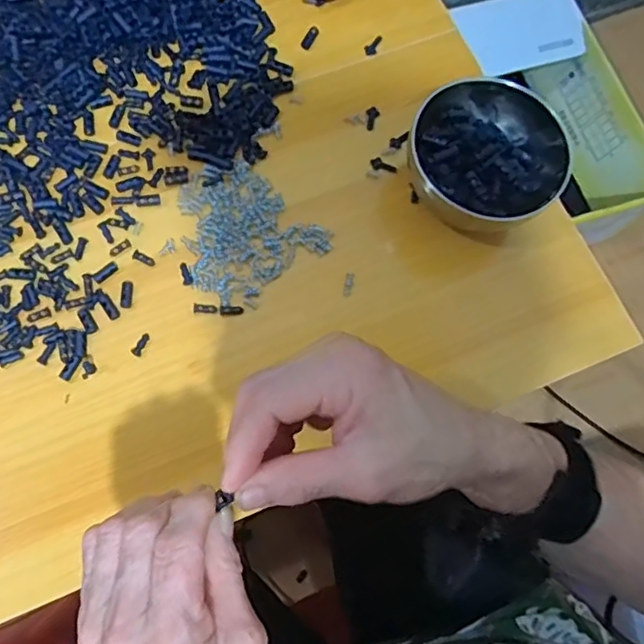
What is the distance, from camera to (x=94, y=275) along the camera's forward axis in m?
0.412

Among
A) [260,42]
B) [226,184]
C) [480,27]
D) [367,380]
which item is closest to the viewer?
[367,380]

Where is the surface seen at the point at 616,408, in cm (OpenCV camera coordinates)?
(45.9, 14.1, 98.8)

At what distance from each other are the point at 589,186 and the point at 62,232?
0.921 m

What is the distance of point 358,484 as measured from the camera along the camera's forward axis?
0.820 feet

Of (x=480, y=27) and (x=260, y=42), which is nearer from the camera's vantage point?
(x=260, y=42)

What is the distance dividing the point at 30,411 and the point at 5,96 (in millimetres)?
249

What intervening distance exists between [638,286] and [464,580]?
0.911m

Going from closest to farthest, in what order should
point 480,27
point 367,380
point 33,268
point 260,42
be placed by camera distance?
1. point 367,380
2. point 33,268
3. point 260,42
4. point 480,27

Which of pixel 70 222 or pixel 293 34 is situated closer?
pixel 70 222

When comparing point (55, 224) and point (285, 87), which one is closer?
point (55, 224)

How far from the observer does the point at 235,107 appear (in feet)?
1.538

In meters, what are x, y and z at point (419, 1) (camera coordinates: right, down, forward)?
(0.079, -0.273, 0.535)

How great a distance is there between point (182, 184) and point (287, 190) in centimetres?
8.0

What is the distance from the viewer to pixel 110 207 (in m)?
0.429

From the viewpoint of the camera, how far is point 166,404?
394 millimetres

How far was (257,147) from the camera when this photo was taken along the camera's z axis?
461 millimetres

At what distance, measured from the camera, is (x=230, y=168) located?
452 millimetres

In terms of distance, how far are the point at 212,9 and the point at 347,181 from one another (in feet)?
0.596

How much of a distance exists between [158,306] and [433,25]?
0.335 metres

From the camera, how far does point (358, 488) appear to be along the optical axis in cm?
25.0

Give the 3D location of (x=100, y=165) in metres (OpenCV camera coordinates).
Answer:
(-0.170, -0.119, 0.439)

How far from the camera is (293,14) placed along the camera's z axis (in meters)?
0.513
